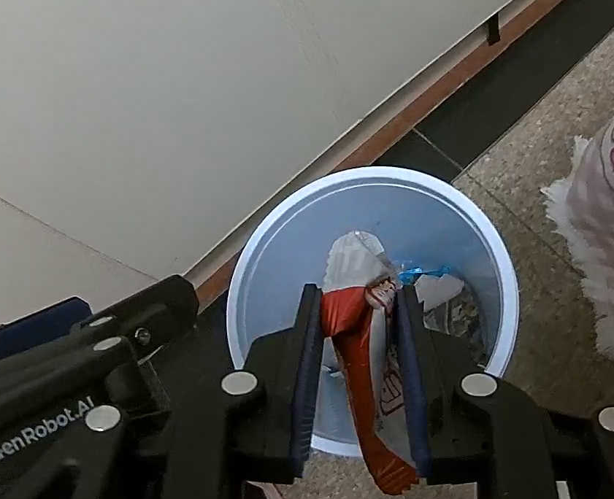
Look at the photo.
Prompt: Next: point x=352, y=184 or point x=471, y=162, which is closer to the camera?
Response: point x=352, y=184

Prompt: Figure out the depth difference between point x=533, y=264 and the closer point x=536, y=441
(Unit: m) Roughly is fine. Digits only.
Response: 0.49

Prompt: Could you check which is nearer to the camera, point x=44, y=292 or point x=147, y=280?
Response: point x=44, y=292

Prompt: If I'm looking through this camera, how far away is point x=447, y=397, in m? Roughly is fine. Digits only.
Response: 0.08

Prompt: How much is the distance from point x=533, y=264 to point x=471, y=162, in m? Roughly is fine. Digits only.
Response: 0.18

